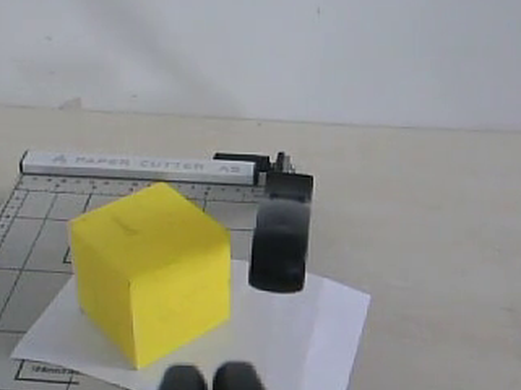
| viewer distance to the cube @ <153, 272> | 39.1 cm. |
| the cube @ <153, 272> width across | 9.4 cm. |
